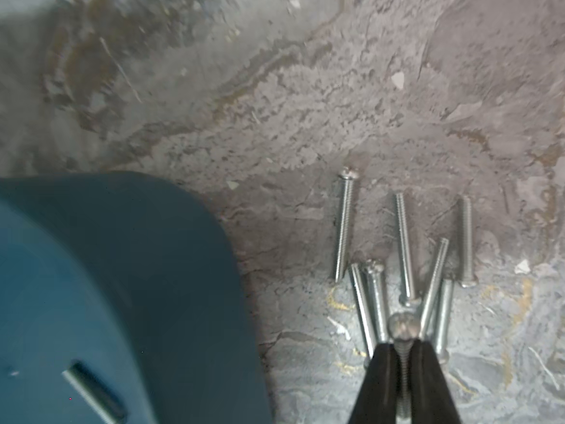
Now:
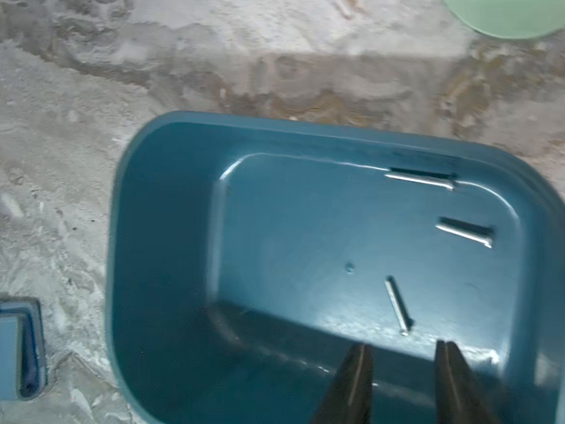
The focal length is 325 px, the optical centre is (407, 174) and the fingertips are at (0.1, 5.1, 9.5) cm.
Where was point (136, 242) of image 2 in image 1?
out of view
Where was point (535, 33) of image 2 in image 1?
out of view
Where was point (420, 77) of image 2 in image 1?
[0, 53]
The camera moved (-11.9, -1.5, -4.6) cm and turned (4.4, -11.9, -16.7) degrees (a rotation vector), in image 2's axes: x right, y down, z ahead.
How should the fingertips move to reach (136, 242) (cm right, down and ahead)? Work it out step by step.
Same point in image 1: out of view, so can't triangulate
Depth by eye ~ 19.1 cm
Right of the camera ~ -15.9 cm
Down from the camera ~ 3.7 cm
Offset = (right, down, depth) - fingertips = (-15.9, 3.7, 19.1) - (0.1, 5.1, 9.5) = (-16.0, -1.4, 9.6) cm
Would the fingertips close on that exact spot? no
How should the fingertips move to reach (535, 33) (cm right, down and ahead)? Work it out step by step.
Same point in image 1: out of view, so can't triangulate
Depth by eye ~ 18.2 cm
Right of the camera ~ 7.2 cm
Down from the camera ~ -7.4 cm
Offset = (right, down, depth) - fingertips = (7.2, -7.4, 18.2) - (0.1, 5.1, 9.5) = (7.1, -12.5, 8.7) cm
Would the fingertips close on that exact spot? no
